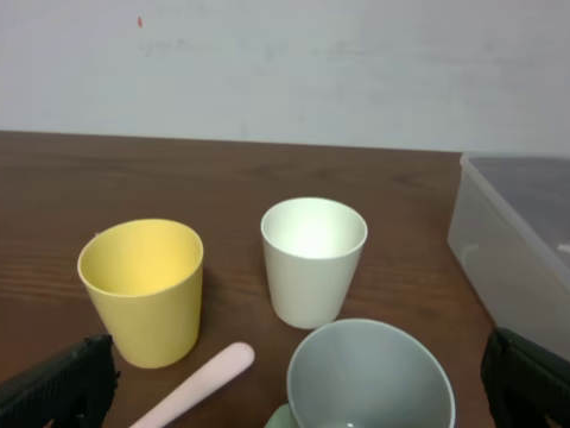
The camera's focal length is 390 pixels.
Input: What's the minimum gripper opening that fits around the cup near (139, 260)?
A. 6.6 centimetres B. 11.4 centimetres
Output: A
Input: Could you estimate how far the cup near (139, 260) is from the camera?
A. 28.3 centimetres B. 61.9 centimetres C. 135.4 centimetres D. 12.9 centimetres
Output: A
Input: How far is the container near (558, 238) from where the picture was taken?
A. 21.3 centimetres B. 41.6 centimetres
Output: B
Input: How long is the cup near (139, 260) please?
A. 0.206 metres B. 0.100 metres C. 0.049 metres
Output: B
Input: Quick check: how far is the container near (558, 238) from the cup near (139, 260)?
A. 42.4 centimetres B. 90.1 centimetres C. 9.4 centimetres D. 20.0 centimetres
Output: A
